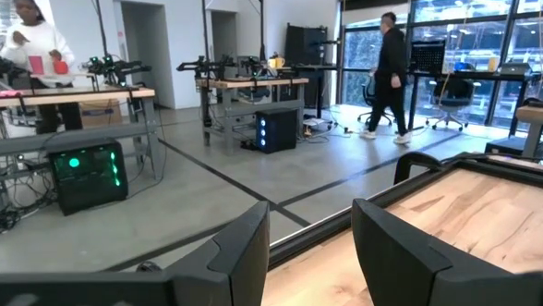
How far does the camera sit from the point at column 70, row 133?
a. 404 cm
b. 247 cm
b
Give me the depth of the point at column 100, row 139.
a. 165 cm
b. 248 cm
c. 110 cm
b
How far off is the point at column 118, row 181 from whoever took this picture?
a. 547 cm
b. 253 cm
b
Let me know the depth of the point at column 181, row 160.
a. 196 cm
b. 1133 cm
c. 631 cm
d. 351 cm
d
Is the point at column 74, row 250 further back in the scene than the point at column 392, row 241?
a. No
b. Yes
b
